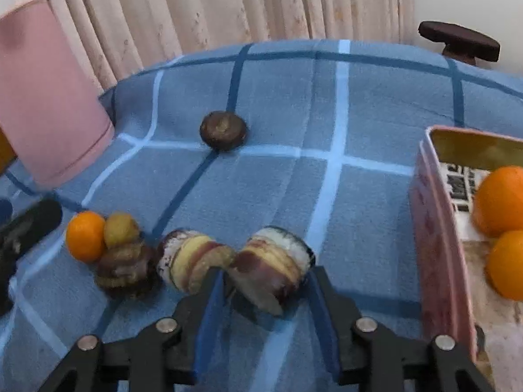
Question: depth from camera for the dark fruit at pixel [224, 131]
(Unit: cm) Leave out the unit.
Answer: 21.3

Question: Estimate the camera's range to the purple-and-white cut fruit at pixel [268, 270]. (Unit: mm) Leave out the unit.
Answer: 110

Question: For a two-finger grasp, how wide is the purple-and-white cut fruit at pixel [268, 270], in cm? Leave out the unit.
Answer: 3.0

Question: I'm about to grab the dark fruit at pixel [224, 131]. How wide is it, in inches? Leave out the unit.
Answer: 1.6

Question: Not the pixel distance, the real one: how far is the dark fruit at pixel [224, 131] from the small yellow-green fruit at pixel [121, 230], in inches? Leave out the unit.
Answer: 4.4

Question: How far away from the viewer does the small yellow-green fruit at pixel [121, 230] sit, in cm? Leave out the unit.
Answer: 15.9

